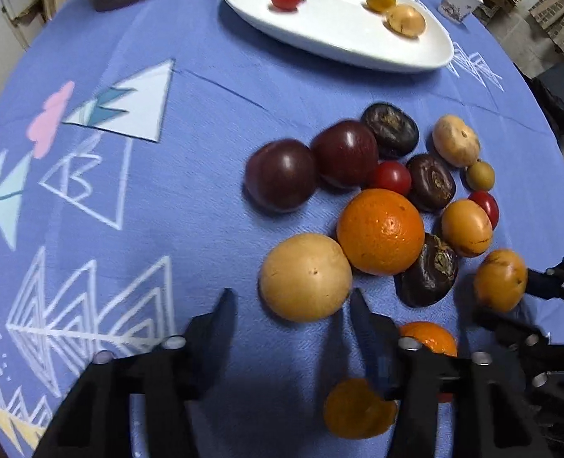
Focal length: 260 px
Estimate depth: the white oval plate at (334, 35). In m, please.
About 0.189 m.

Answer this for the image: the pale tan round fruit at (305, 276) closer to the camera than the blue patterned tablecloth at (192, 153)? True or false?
true

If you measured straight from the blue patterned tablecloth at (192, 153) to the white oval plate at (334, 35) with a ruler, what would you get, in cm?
The distance is about 17.6 cm.

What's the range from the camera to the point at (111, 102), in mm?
154 mm from the camera.

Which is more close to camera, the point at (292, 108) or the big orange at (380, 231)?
The big orange at (380, 231) is nearer.

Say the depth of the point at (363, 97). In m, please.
Around 0.178 m.

